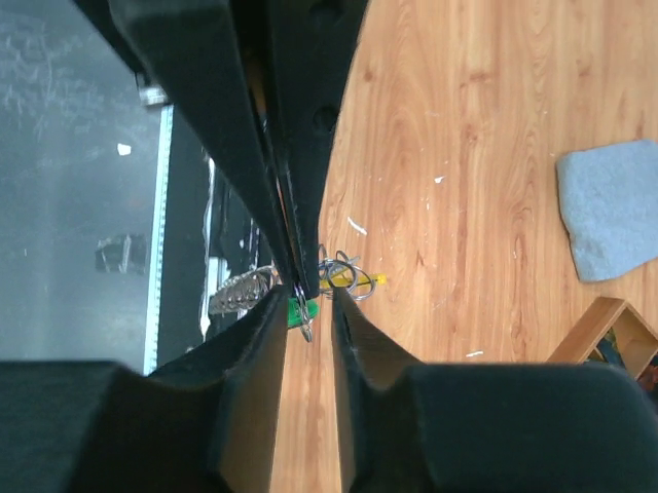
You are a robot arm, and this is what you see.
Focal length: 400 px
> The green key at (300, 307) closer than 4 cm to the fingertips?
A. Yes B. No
A
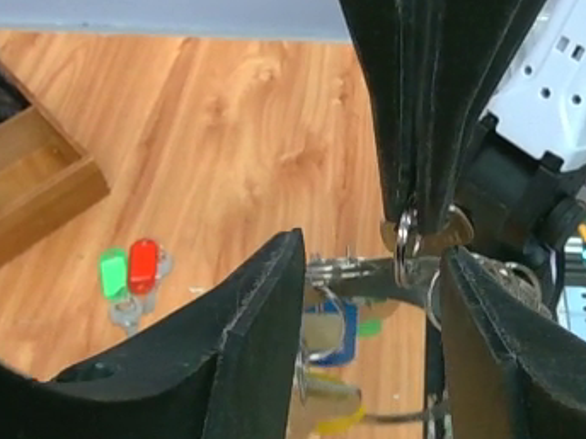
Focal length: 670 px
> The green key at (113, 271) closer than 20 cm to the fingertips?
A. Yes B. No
B
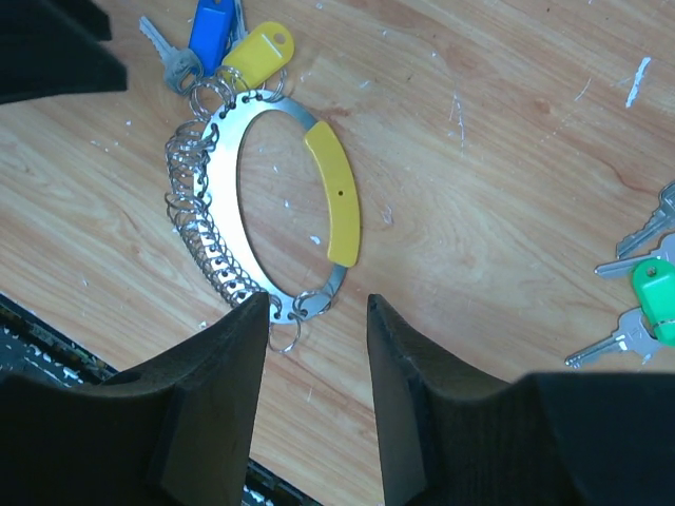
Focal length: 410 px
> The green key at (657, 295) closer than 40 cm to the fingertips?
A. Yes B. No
A
